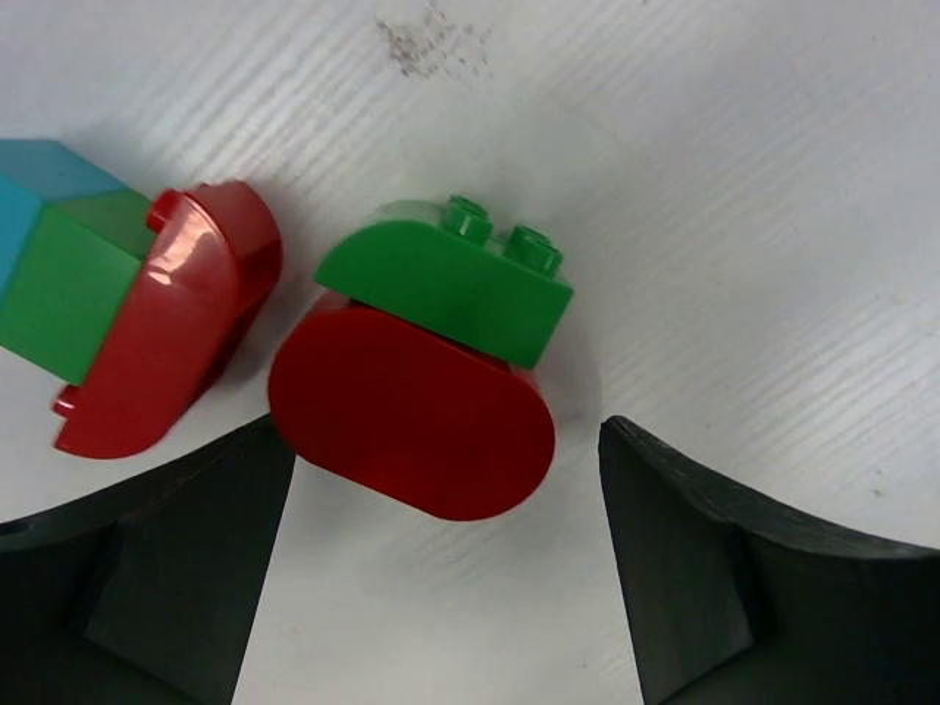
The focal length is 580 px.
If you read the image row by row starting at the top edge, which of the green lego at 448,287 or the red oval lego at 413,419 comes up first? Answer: the green lego
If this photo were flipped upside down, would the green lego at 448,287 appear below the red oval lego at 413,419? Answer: yes
